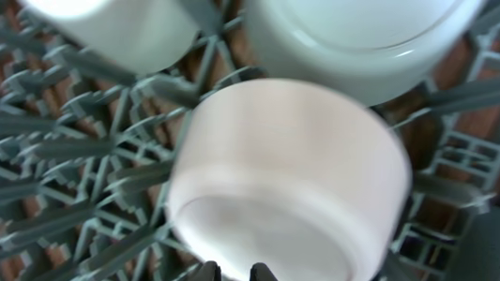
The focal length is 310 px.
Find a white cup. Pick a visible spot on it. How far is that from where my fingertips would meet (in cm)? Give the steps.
Where the fingertips would meet: at (233, 278), depth ≈ 9.5 cm
White cup: at (358, 46), depth ≈ 13.0 cm
Ahead = object depth − fingertip depth = 13.0 − 9.5 = 3.5 cm
Right of the fingertips ≈ 5.4 cm
Down from the fingertips ≈ -8.7 cm
Total distance = √(ahead² + right² + down²) = √(3.5² + 5.4² + (-8.7)²) = 10.8 cm
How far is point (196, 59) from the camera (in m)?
0.23
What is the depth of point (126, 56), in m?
0.17
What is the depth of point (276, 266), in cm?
13.4
